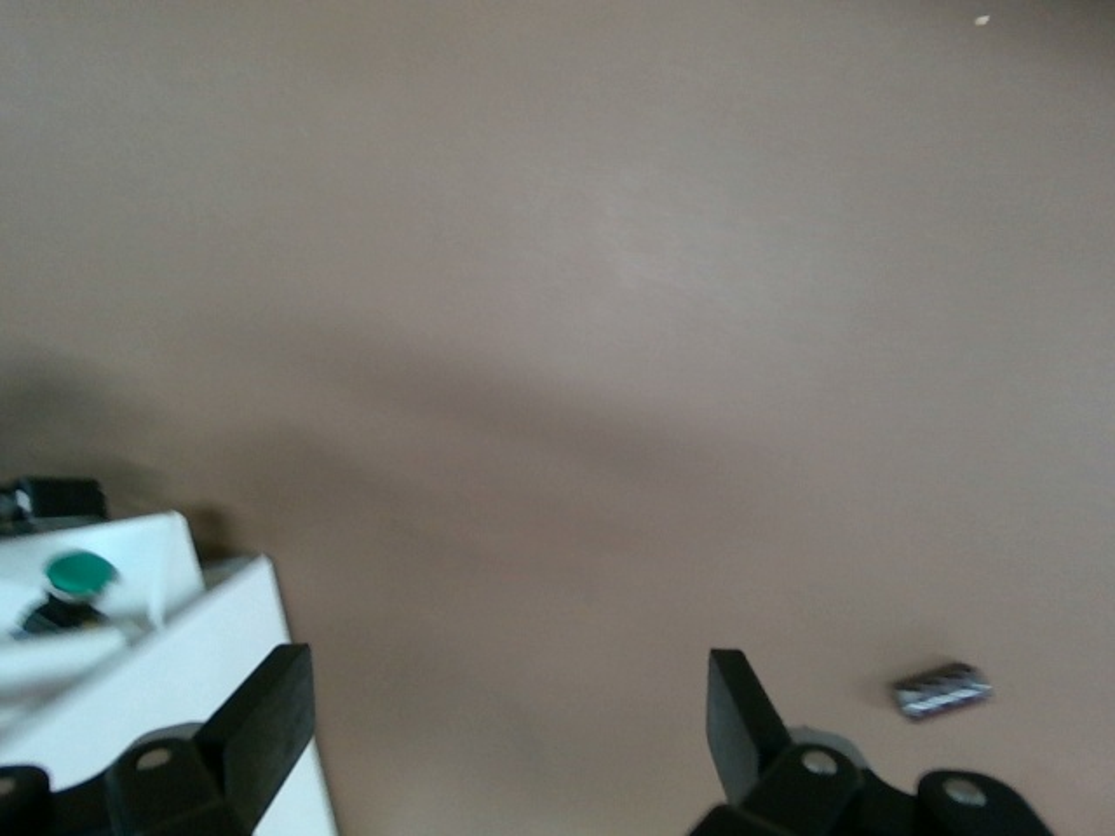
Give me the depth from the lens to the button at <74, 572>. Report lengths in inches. 16.6 inches.
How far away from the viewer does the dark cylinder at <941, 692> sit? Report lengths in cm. 52.2 centimetres.
